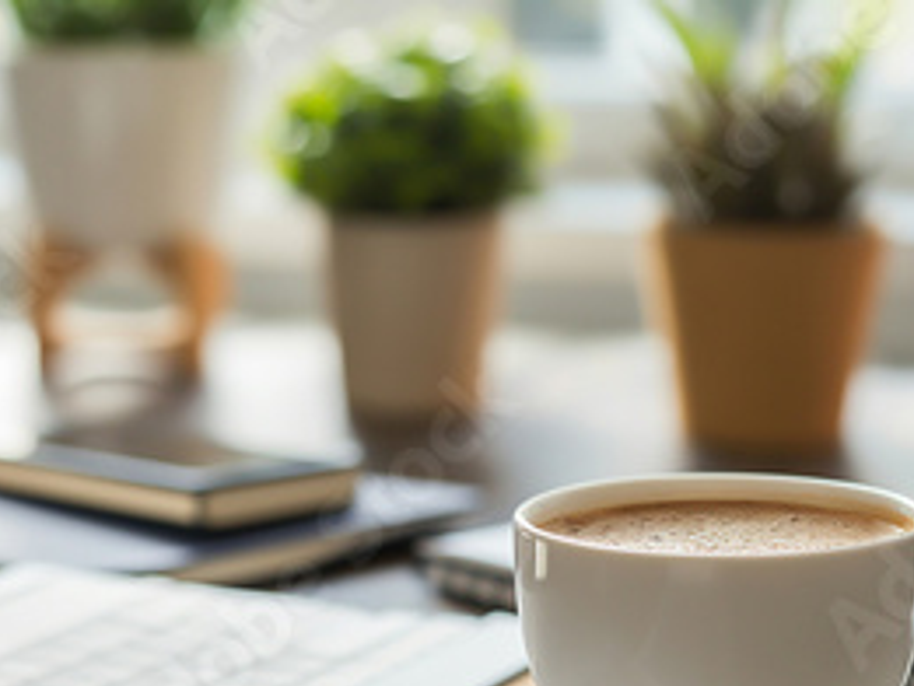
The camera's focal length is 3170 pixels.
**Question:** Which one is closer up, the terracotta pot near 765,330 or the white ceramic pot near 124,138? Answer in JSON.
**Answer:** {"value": "terracotta pot"}

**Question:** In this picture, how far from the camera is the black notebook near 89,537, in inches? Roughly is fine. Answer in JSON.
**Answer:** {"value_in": 42}

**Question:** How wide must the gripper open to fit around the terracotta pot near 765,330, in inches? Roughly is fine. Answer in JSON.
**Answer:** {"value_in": 3}

